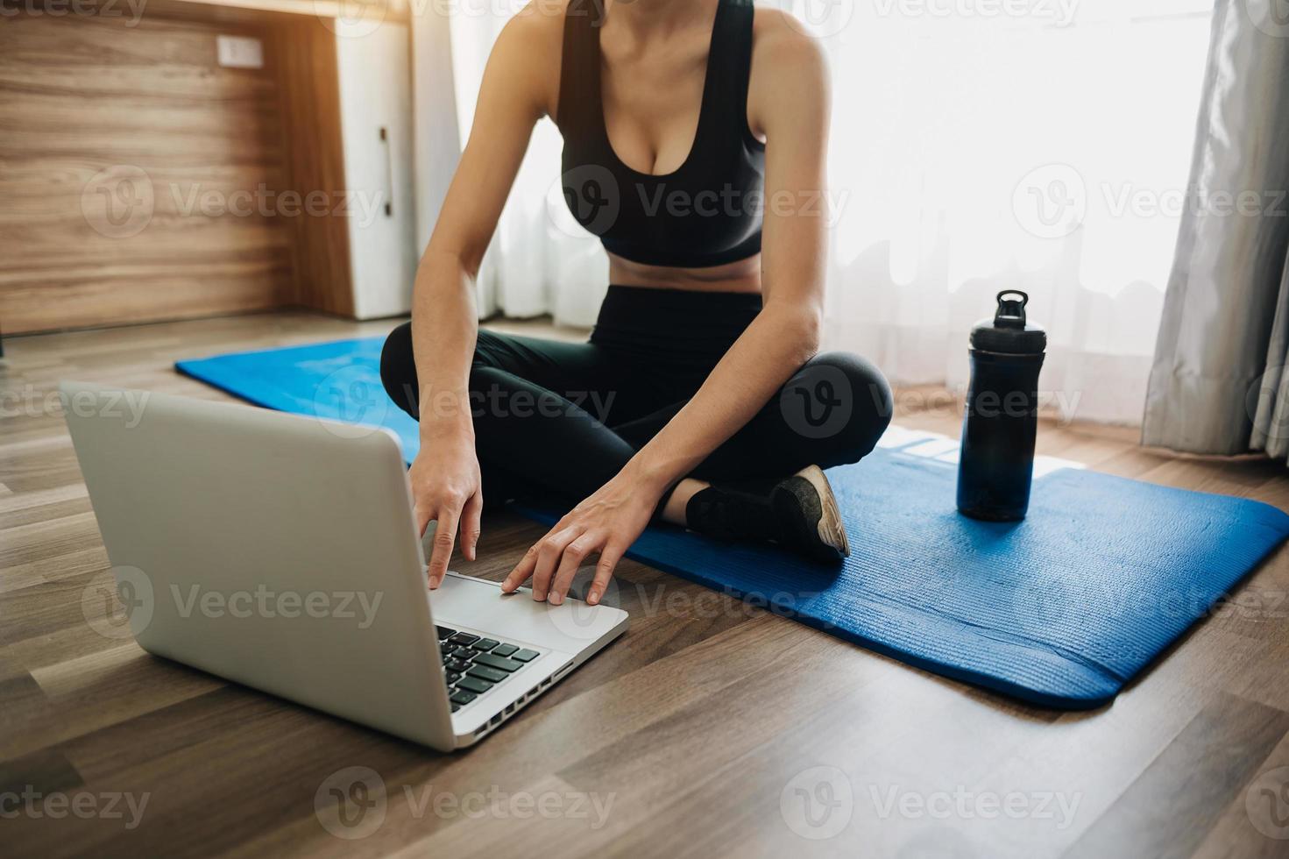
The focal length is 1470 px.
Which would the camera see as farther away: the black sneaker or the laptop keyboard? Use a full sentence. Looking at the black sneaker and the laptop keyboard, the one further back is the black sneaker.
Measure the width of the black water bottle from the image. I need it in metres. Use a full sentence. The width across the black water bottle works out to 0.07 metres.
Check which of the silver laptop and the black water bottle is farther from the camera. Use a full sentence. Between the silver laptop and the black water bottle, the greater distance from the camera belongs to the black water bottle.
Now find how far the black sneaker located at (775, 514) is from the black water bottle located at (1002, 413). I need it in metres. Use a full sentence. The estimated distance from the black sneaker located at (775, 514) to the black water bottle located at (1002, 413) is 0.29 metres.
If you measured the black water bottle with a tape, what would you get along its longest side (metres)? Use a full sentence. Lengthwise, the black water bottle comes in at around 0.25 metres.
